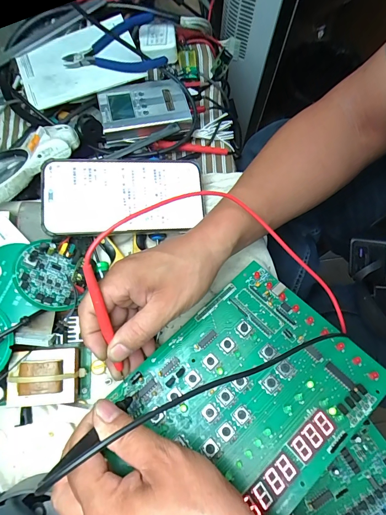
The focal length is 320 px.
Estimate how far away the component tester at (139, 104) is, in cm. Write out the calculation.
Opposite edges: (99, 111), (186, 98)
Real size across the line of sight ≈ 10.6 cm
Size in the image = √((186 − 99)² + (111 − 98)²) = 88 px
Distance = focal length × real size ÷ size in the image = 320 × 10.6 ÷ 88 = 38.5 cm
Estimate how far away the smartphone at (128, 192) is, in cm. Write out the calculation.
Opposite edges: (41, 203), (202, 197)
Real size across the line of sight ≈ 16.7 cm
Size in the image = √((202 − 41)² + (203 − 197)²) = 161 px
Distance = focal length × real size ÷ size in the image = 320 × 16.7 ÷ 161 = 33.2 cm
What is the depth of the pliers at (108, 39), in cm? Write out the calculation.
Opposite edges: (62, 58), (167, 63)
Real size across the line of sight ≈ 12.6 cm
Size in the image = √((167 − 62)² + (63 − 58)²) = 105 px
Distance = focal length × real size ÷ size in the image = 320 × 12.6 ÷ 105 = 38.4 cm
